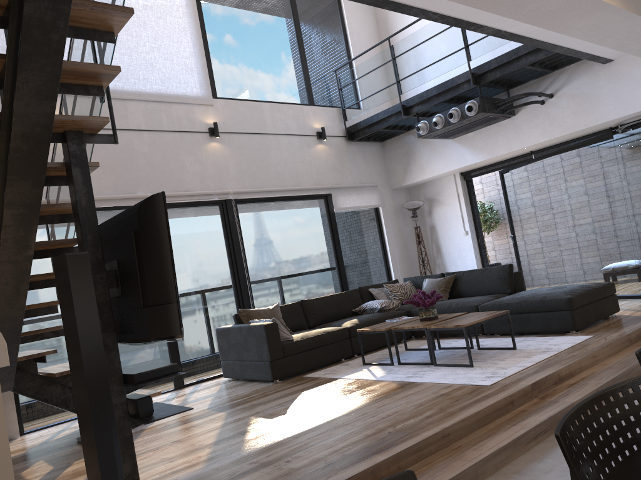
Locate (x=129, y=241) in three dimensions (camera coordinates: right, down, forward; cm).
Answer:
(-102, -4, 297)

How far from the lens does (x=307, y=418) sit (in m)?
3.81

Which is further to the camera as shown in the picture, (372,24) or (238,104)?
(372,24)

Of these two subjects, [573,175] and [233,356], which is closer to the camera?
[233,356]

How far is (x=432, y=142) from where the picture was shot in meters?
7.89

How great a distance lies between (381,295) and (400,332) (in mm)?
815

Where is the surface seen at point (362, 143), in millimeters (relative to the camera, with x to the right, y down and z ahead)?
(634, -1579, 8328)

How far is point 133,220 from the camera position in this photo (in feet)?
9.58

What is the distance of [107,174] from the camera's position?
5820mm

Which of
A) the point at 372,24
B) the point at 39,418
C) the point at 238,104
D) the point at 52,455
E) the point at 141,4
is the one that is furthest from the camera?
the point at 372,24

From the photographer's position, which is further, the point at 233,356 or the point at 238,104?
the point at 238,104

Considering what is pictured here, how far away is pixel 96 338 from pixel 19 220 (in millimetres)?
1332

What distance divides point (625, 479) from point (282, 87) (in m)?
7.01

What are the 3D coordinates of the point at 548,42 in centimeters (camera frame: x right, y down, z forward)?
(208, -187, 505)

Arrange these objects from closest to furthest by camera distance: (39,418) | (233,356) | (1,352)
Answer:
1. (1,352)
2. (39,418)
3. (233,356)

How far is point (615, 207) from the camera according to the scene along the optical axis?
6821 mm

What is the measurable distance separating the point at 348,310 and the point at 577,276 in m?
3.19

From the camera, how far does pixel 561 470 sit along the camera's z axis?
2733 millimetres

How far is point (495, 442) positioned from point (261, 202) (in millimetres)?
4726

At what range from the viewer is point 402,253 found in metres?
8.53

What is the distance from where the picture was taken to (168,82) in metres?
6.42

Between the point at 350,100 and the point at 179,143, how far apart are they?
275 cm

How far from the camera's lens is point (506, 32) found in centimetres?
459
